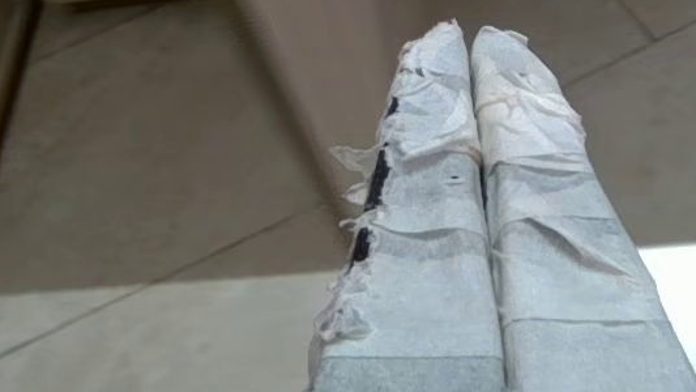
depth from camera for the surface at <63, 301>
84.9 centimeters.
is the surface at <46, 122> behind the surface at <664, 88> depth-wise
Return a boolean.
True
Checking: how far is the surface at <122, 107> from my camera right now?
94.7 centimeters.
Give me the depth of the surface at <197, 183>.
88.1 centimeters.
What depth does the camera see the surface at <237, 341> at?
79.3 centimeters.
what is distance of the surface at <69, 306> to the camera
84.5 centimeters.
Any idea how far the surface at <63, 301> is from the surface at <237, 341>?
18.6 centimeters.
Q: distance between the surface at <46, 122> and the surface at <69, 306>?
23.3 centimeters.
